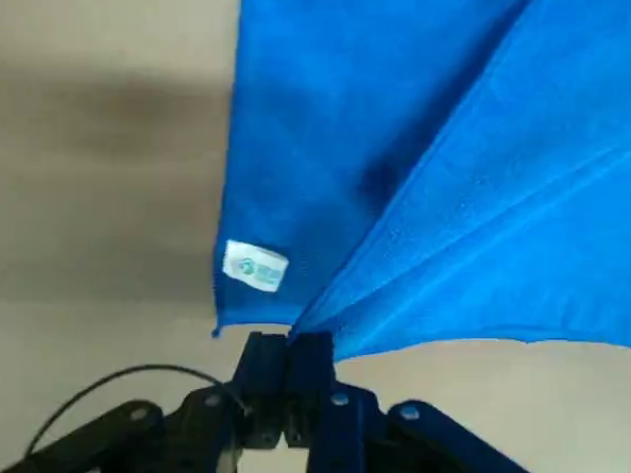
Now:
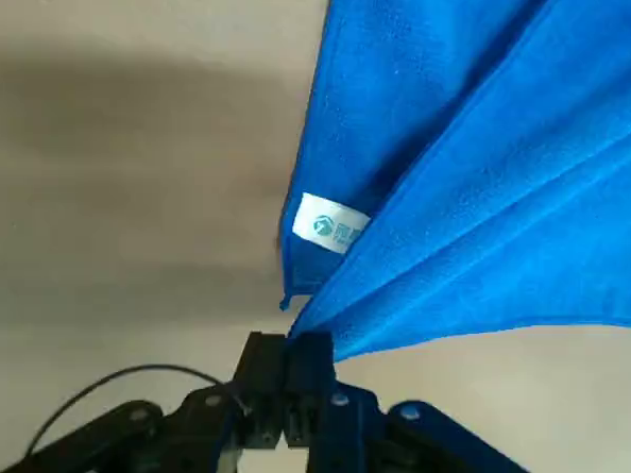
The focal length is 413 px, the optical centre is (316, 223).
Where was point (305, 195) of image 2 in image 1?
[229, 241]
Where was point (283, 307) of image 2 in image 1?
[214, 335]
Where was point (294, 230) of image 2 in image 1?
[223, 269]
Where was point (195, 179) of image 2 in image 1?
[135, 229]
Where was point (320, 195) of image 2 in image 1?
[243, 240]
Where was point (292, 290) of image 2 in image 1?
[224, 321]
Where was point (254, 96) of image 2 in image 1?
[179, 162]
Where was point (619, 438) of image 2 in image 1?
[576, 459]
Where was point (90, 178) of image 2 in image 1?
[48, 229]
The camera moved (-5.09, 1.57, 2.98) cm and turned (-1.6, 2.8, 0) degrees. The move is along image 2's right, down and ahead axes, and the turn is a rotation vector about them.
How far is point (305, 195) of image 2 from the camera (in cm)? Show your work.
Match in image 1: (229, 241)
Lens distortion: small
Without the rotation = (229, 241) rotated by (1.6, -2.8, 0) degrees = (208, 230)
Parallax in x = 208 - 305 = -97 px
Pixels from centre = 208 - 316 = -108 px
Depth = (focal length × move right - pixels from centre × move ahead) / parallax = (413 × (-5.09) - (-108) × 2.98) / (-97) = (-2102.17 - (-321.84)) / (-97) = -1780.33 / (-97) = 18.4 cm
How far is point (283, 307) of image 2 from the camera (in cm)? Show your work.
Match in image 1: (214, 335)
Lens distortion: small
Without the rotation = (214, 335) rotated by (1.6, -2.8, 0) degrees = (193, 324)
Parallax in x = 193 - 283 = -90 px
Pixels from centre = 193 - 316 = -123 px
Depth = (focal length × move right - pixels from centre × move ahead) / parallax = (413 × (-5.09) - (-123) × 2.98) / (-90) = (-2102.17 - (-366.54)) / (-90) = -1735.63 / (-90) = 19.3 cm
